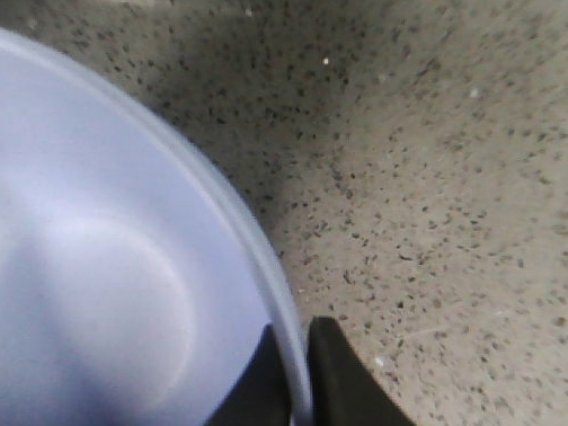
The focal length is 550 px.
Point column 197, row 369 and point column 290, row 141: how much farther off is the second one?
4.9 centimeters

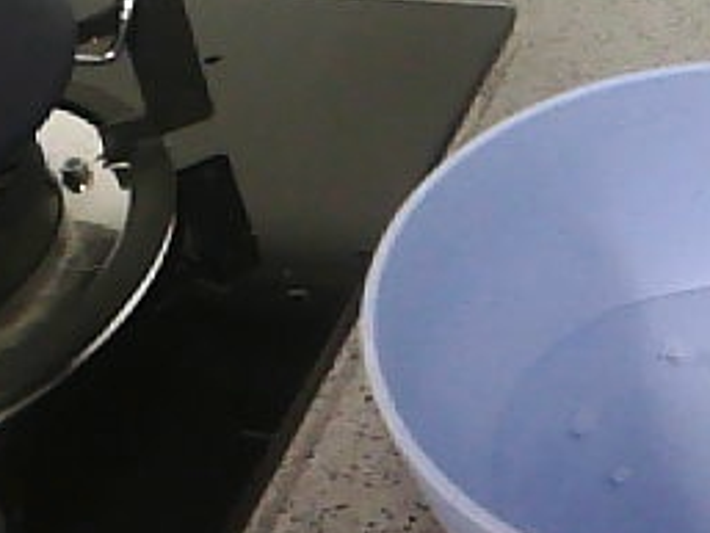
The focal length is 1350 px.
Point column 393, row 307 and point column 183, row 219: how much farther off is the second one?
13.8 centimeters

